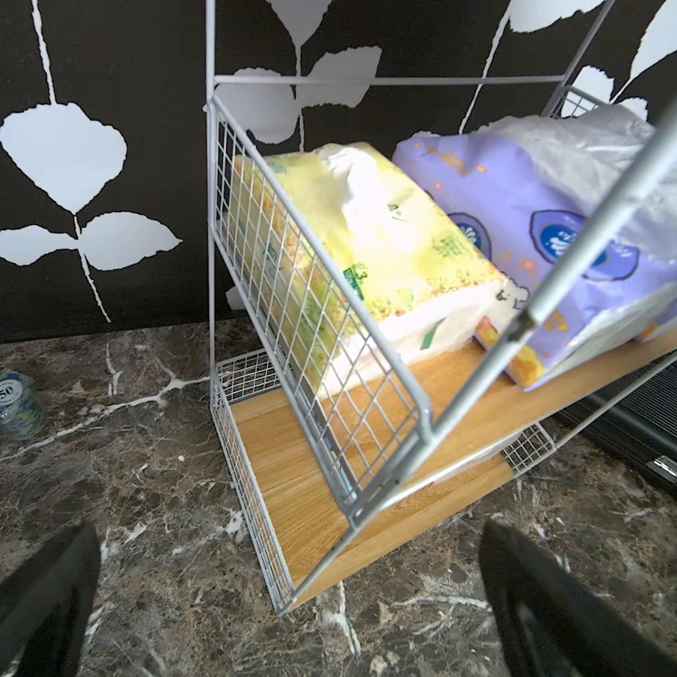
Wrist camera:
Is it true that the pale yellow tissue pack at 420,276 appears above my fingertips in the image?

yes

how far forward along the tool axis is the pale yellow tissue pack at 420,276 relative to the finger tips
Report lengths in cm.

approx. 9.3 cm

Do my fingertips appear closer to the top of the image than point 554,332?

no

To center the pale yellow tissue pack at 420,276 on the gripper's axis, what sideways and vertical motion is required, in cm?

5.4 cm right, 3.3 cm up

